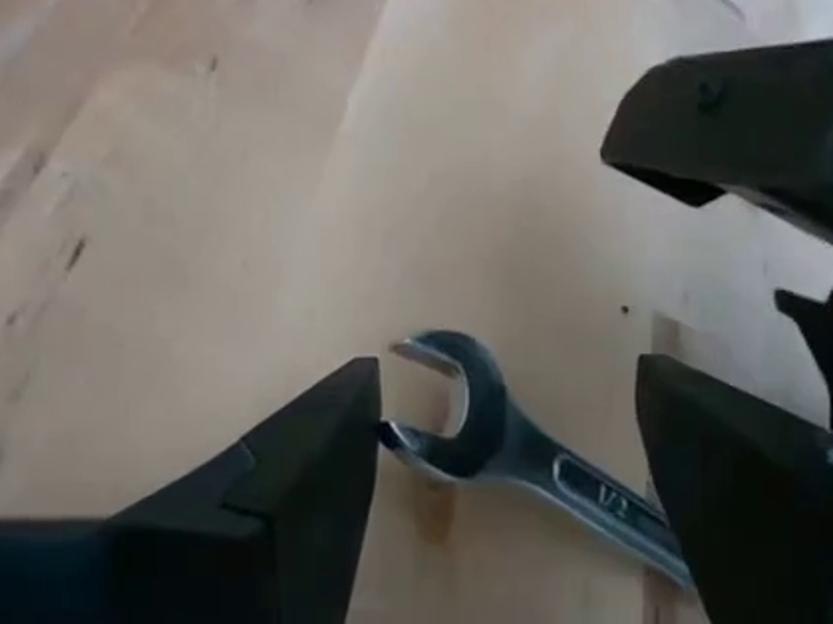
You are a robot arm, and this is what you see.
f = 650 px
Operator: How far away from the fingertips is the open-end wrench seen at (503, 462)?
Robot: Something like 15 mm.
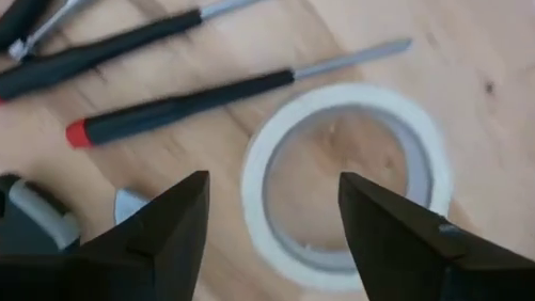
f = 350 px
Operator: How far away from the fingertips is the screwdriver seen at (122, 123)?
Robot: Something like 84 mm.
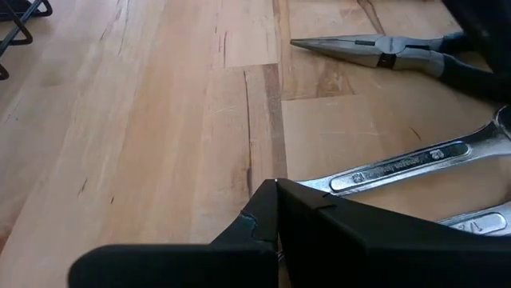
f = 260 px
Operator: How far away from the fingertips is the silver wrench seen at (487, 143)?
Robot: Something like 79 mm.
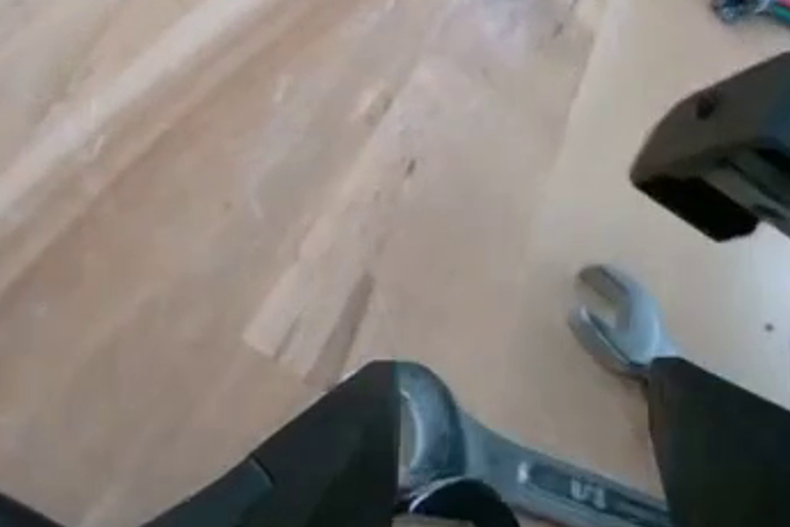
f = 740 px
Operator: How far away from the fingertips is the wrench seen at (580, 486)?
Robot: Something like 74 mm.
